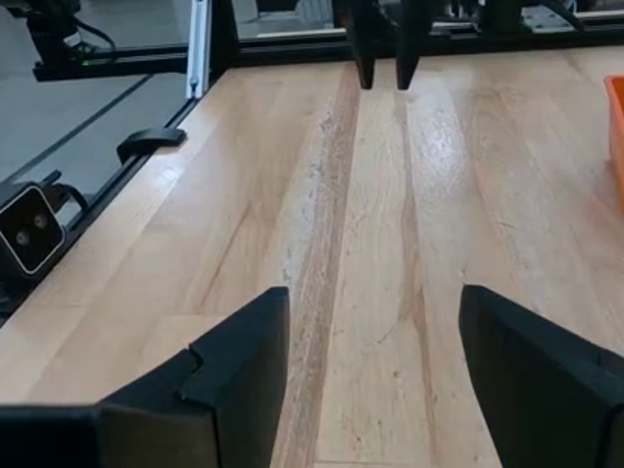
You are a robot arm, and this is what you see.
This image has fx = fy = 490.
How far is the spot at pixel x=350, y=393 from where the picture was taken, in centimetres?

21.6 cm.

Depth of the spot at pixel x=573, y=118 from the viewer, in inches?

That's 16.7 in.

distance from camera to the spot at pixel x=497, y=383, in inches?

It's 3.4 in away.

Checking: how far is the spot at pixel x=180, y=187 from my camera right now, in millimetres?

Around 396 mm.

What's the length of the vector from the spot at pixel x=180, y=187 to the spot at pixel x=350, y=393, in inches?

Around 9.5 in.

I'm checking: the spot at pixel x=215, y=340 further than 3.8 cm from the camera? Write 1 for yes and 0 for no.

1

